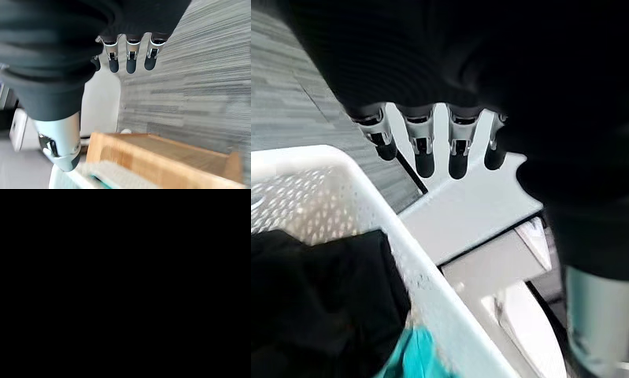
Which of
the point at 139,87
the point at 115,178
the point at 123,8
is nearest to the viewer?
the point at 123,8

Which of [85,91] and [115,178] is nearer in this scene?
[115,178]

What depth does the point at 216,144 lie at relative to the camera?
0.52 meters

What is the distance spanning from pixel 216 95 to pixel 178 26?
0.46 m

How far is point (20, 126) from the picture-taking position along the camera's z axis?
1.663ft

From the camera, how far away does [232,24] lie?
0.55 metres

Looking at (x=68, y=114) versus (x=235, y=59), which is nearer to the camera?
(x=68, y=114)

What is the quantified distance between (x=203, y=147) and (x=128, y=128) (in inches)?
17.61

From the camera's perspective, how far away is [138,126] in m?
0.81

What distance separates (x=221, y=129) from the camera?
0.51 meters

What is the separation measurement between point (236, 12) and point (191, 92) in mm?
405

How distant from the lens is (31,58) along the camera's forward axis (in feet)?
0.15

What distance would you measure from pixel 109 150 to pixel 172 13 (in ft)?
1.21

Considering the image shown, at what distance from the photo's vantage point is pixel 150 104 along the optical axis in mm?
768

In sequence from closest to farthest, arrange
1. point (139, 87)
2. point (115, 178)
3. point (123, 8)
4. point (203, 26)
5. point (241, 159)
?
point (123, 8) < point (115, 178) < point (241, 159) < point (203, 26) < point (139, 87)

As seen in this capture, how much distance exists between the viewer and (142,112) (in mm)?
800

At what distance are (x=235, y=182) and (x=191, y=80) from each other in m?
0.54

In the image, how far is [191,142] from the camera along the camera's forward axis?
0.59m

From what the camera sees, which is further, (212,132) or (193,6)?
(193,6)

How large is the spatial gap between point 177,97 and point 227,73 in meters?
0.23

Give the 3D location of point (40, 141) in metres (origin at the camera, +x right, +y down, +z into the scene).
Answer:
(-0.046, 0.024, 0.073)

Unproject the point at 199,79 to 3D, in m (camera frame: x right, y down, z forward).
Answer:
(0.392, -0.102, 0.604)

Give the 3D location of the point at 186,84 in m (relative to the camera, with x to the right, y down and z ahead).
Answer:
(0.348, -0.082, 0.642)
